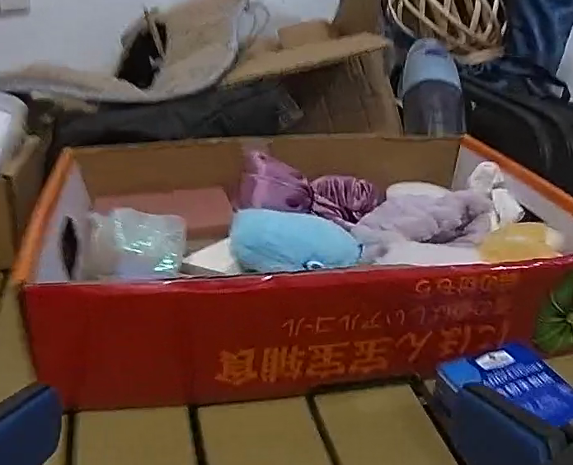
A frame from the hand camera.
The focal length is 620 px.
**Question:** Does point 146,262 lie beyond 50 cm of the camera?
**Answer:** no

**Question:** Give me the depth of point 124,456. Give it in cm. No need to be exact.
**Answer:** approximately 25 cm

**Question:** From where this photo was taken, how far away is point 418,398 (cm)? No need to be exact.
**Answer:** approximately 30 cm

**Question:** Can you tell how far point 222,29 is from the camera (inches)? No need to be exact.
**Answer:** approximately 26 in

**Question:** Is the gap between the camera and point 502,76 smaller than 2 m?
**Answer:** yes

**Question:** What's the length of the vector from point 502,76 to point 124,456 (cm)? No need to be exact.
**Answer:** approximately 81 cm

